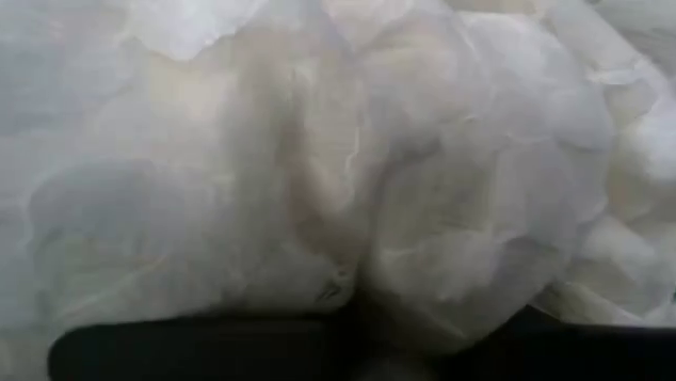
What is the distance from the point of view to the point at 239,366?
0.036m

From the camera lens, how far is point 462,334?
58 millimetres

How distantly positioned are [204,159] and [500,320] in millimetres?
55

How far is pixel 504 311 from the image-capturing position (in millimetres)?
58

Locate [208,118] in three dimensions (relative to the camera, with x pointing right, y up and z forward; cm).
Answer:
(-2.1, 1.2, 5.6)

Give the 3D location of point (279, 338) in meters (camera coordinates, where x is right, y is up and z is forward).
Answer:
(-0.006, -0.015, 0.035)

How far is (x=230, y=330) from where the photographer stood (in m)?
0.036

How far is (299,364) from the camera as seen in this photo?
36 millimetres

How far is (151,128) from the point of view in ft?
0.184

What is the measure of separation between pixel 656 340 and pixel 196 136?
6.3 cm

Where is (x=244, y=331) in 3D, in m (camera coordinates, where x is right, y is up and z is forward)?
(-0.010, -0.015, 0.036)

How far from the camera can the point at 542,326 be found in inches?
2.09

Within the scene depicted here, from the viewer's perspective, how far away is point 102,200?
0.172 feet

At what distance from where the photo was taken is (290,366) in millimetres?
36
